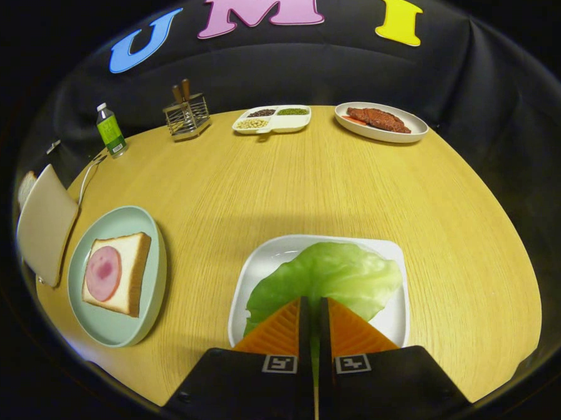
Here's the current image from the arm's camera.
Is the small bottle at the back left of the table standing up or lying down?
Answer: The bottle is standing upright.
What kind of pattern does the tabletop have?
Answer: The tabletop has a light wood grain pattern.
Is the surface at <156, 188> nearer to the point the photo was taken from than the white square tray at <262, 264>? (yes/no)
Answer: no
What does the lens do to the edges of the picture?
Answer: Dark corners and fisheye curving
